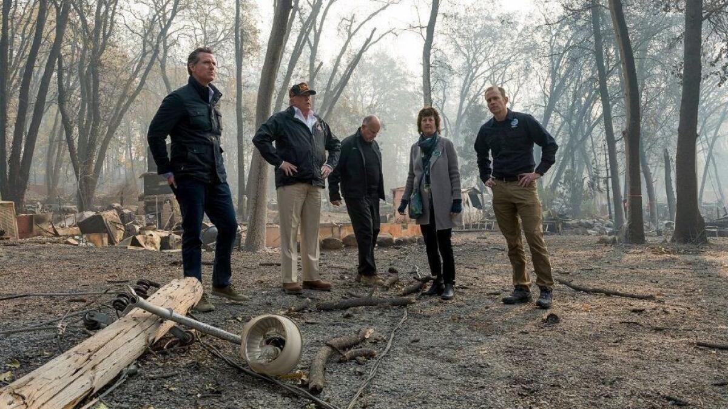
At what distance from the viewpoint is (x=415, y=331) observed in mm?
4609

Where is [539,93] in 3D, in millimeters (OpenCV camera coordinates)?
(17590, -11150, 56250)

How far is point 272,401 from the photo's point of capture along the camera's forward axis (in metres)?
2.99

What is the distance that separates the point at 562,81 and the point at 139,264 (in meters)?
32.3

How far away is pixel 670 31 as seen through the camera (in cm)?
3319

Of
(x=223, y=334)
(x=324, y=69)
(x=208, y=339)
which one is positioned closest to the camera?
(x=223, y=334)

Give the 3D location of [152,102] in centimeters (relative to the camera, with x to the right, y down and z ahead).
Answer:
(-2103, -1017, 5588)

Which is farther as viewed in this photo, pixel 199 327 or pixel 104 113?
pixel 104 113

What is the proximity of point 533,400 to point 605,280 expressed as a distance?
195 inches

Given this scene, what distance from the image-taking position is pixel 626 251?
38.3 ft

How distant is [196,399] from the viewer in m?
2.97

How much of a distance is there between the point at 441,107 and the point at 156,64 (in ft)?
87.3

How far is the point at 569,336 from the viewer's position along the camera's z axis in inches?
172

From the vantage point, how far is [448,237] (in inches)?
229

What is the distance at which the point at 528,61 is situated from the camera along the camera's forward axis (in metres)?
43.4

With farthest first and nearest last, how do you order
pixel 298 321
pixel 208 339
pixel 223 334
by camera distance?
pixel 298 321 → pixel 208 339 → pixel 223 334

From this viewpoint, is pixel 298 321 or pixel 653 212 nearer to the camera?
pixel 298 321

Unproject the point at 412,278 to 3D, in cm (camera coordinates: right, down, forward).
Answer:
(64, 98, 740)

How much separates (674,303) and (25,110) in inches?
710

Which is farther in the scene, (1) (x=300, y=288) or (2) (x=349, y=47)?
(2) (x=349, y=47)

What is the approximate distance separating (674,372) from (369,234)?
3818 millimetres

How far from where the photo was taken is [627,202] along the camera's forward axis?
13781 millimetres

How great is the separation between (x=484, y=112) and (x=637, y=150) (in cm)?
3255
